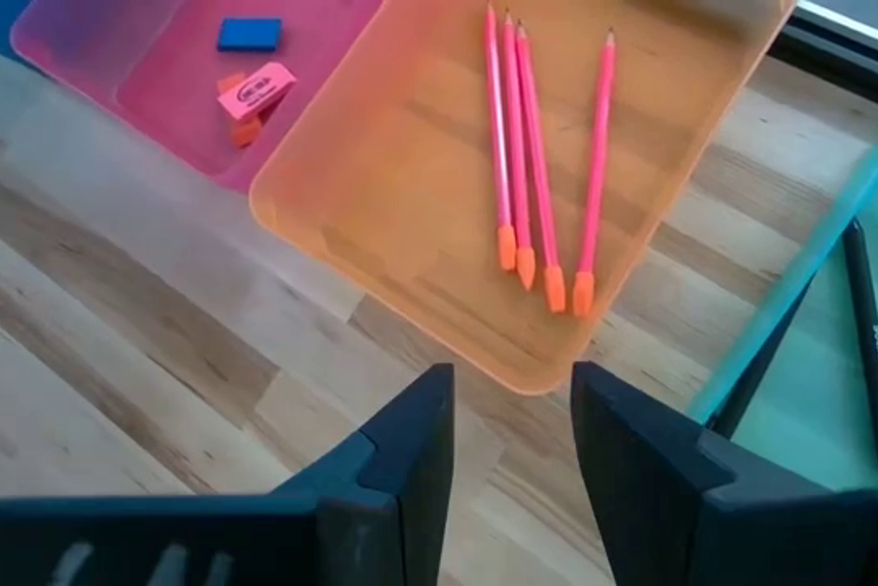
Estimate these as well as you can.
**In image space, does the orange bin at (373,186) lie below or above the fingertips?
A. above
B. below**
A. above

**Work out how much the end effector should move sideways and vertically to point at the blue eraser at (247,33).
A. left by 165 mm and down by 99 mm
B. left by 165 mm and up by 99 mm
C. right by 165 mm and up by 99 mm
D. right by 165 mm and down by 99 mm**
B. left by 165 mm and up by 99 mm

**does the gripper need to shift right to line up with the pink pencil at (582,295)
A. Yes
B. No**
A. Yes

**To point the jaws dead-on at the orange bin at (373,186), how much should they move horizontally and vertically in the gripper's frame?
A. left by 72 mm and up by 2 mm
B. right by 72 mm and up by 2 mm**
A. left by 72 mm and up by 2 mm

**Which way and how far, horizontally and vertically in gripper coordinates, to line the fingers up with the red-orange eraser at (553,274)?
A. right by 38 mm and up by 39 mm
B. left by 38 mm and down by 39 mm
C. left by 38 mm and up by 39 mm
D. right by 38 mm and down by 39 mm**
D. right by 38 mm and down by 39 mm

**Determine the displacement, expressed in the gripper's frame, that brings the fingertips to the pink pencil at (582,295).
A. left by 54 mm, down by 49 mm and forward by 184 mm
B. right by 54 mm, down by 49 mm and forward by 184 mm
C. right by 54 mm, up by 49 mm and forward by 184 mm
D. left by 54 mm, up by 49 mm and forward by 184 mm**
B. right by 54 mm, down by 49 mm and forward by 184 mm

